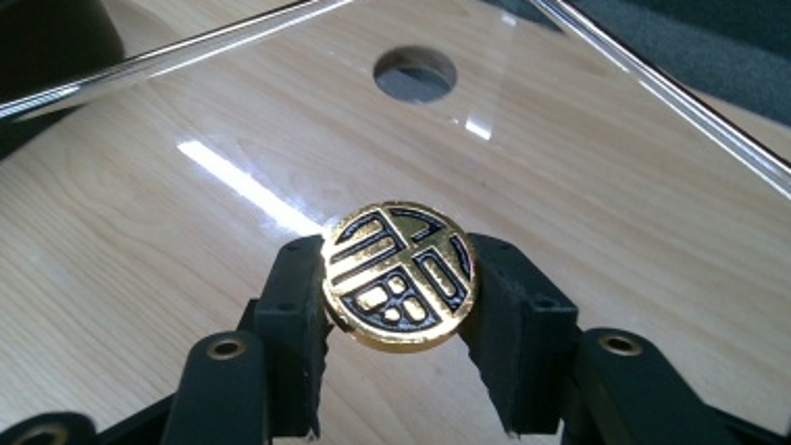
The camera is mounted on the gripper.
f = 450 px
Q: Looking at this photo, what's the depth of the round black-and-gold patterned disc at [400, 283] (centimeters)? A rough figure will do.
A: 9 centimeters
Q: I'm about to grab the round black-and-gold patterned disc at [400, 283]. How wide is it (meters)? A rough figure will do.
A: 0.03 meters
